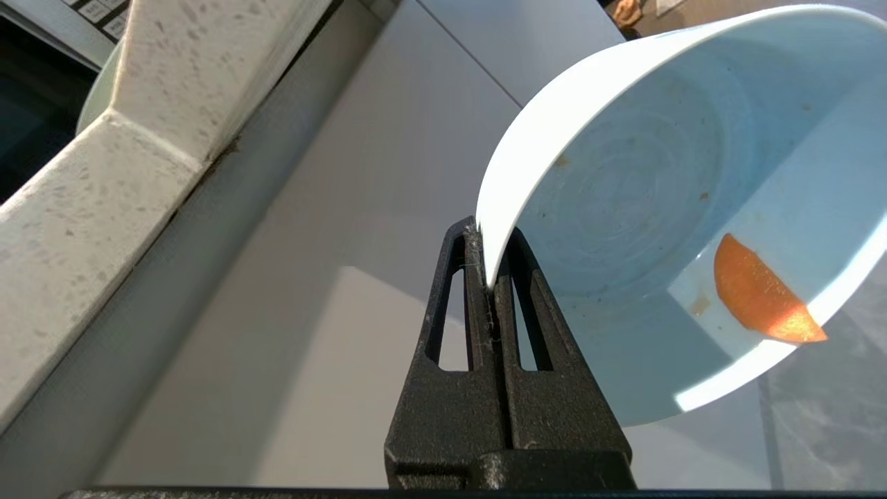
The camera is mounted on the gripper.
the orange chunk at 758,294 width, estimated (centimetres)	2.0
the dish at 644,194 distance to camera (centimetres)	16.8
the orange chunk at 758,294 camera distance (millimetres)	160
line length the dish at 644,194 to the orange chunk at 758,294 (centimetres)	5.3
